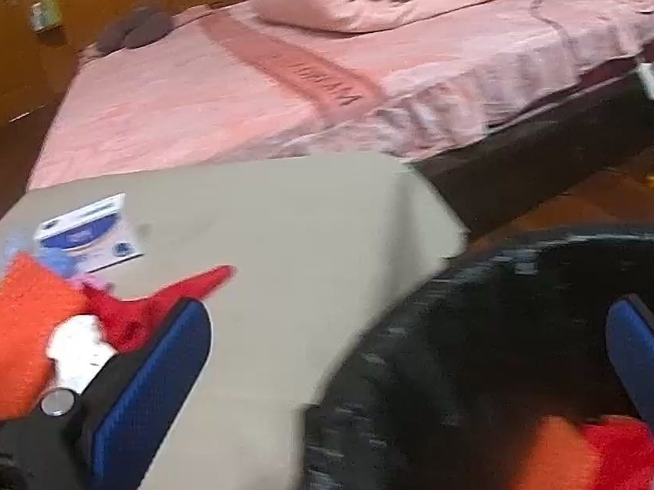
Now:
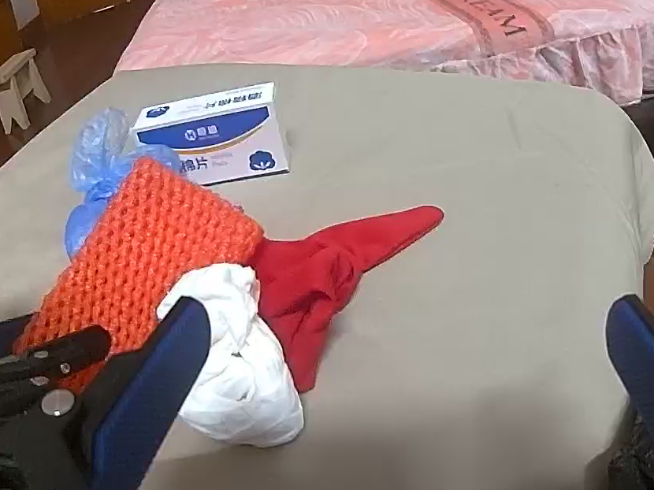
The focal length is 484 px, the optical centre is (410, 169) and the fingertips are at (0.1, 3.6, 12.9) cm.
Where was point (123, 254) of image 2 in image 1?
[7, 320]
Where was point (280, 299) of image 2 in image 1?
[114, 333]
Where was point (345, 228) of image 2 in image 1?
[170, 288]
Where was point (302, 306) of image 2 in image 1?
[128, 334]
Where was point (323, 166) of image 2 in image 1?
[165, 248]
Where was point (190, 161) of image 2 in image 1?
[76, 256]
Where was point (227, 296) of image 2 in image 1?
[79, 334]
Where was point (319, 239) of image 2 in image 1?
[152, 297]
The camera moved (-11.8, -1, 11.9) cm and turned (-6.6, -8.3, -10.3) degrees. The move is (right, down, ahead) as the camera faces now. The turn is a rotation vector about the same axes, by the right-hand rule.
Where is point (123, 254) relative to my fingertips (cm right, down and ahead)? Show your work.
In image 1: (7, 320)
Lens distortion: too large to triangulate
Depth ≈ 20.1 cm
Right of the camera ≈ -13.9 cm
Down from the camera ≈ 4.1 cm
From the fingertips = (right, down, depth) - fingertips = (-13.9, 4.1, 20.1) - (0.1, 3.6, 12.9) = (-14.0, 0.5, 7.2) cm
Would closing now pinch that exact spot? no
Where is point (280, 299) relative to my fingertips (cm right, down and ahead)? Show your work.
In image 1: (114, 333)
Lens distortion: too large to triangulate
Depth ≈ 19.4 cm
Right of the camera ≈ -5.5 cm
Down from the camera ≈ 5.5 cm
From the fingertips = (right, down, depth) - fingertips = (-5.5, 5.5, 19.4) - (0.1, 3.6, 12.9) = (-5.6, 1.9, 6.5) cm
Would closing now pinch that exact spot? no
